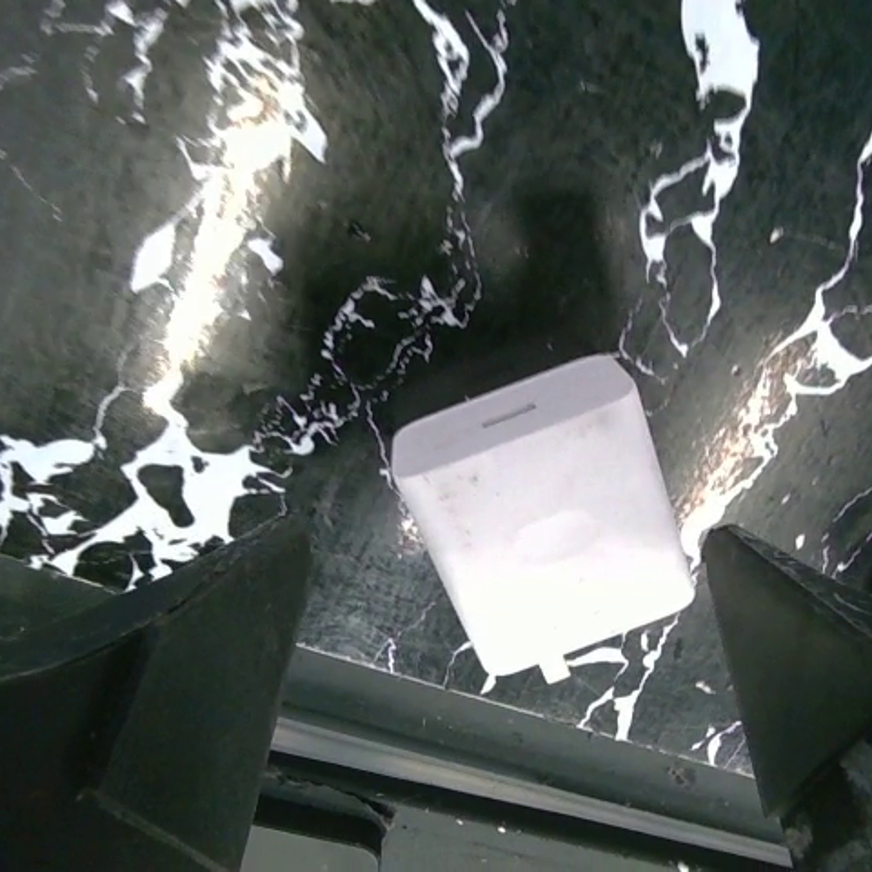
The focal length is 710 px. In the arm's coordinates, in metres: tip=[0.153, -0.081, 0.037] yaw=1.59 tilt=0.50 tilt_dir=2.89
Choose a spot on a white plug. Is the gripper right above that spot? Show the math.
White plug: at (544, 509)
Going straight down, the gripper lands at: (511, 534)
Error right in the picture ≈ 0.007 m
Error up in the picture ≈ 0.005 m
Picture right, in the arm's axes = (cos(yaw), sin(yaw)) = (cos(1.59), sin(1.59)) = (-0.019, 1.000)
Picture up, in the arm's axes = (-sin(yaw), cos(yaw)) = (-1.000, -0.019)
Move = error right × picture right + error up × picture up = 0.007 × (-0.019, 1.000) + 0.005 × (-1.000, -0.019) = (-0.005, 0.007) m
Goal = tip + move = (0.153, -0.081) + (-0.005, 0.007) = (0.148, -0.074) m
Length of the move = √((-0.005)² + 0.007²) = 0.009 m
Lined up (within 0.02 m)? 0.009 < 0.02, so yes
